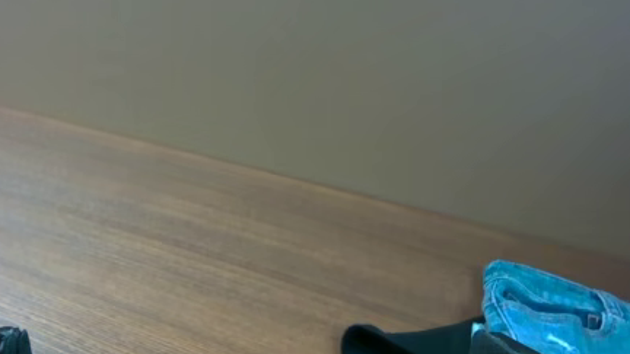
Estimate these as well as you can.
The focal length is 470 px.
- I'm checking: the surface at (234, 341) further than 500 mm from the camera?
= Nope.
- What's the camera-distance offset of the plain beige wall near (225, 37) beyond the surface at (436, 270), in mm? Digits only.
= 98
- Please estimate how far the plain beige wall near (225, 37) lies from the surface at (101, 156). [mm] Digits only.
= 231
